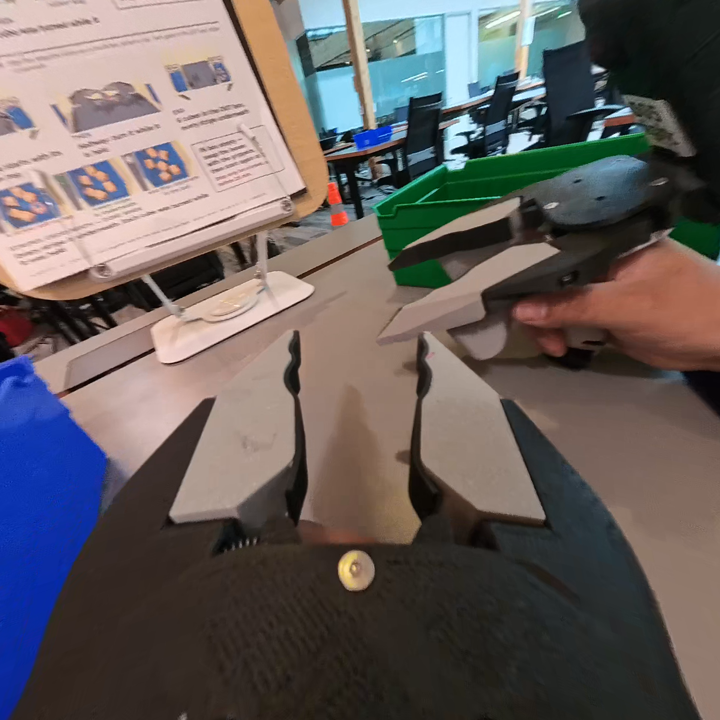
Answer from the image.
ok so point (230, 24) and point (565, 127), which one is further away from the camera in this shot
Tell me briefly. Of point (230, 24) and point (565, 127), the more distant from the viewpoint is point (565, 127).
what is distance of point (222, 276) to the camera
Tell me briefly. The camera sees point (222, 276) at a depth of 73.7 in.
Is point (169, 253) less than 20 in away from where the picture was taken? yes
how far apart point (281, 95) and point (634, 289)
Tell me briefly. Going straight from point (281, 95) to point (634, 289) covers 15.2 in.
